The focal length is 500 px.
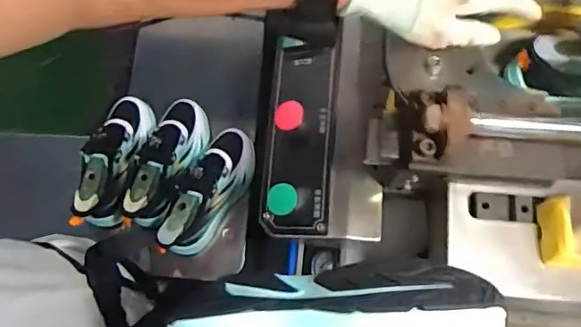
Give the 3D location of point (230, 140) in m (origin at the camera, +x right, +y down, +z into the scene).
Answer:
(-0.101, -0.038, 0.845)

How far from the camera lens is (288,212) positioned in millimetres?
625

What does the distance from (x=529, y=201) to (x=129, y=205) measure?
1.798ft

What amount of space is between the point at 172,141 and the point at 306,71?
26.6 cm

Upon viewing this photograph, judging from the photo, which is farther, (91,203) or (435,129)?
(91,203)

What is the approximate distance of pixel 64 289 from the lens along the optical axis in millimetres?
443

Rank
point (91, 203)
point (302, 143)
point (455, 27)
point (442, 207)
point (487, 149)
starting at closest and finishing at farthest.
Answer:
point (455, 27) < point (487, 149) < point (442, 207) < point (302, 143) < point (91, 203)

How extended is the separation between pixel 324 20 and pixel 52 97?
39.05 inches

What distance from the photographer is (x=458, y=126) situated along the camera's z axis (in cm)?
45.7

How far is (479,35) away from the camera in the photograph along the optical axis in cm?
46.1

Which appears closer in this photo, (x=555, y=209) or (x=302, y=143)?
(x=555, y=209)

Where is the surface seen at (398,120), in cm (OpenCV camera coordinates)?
(11.3, -4.5, 52.8)

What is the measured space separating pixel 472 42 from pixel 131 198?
1.745 feet

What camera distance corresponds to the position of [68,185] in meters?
0.85

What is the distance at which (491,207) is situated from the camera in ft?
1.74

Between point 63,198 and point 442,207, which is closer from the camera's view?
point 442,207

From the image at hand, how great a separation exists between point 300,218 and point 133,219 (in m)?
0.31

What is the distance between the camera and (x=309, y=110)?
2.199 ft

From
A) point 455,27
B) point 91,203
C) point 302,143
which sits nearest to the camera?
point 455,27

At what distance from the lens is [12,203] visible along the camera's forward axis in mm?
810

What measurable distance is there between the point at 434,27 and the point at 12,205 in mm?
704

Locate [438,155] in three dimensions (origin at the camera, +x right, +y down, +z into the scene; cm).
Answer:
(14.1, -0.7, 48.0)

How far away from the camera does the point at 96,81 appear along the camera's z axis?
126.8cm
